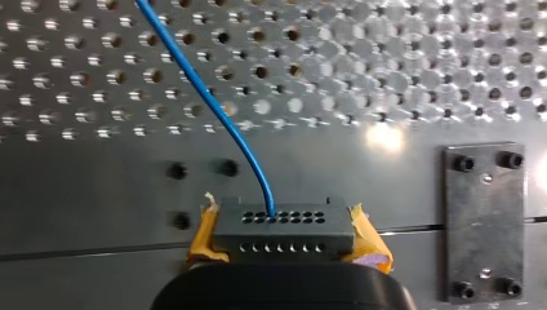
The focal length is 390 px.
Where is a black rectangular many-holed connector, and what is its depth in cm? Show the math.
Location: (306, 235)
Edge pixels: (214, 229), (352, 229)
Apparent size = 352 − 214 = 138 px
Real size ≈ 4.1 cm
Depth = focal length × real size ÷ apparent size = 390 × 4.1 ÷ 138 = 11.6 cm
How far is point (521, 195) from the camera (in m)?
0.24
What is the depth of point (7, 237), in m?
0.23
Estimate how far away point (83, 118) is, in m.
0.22
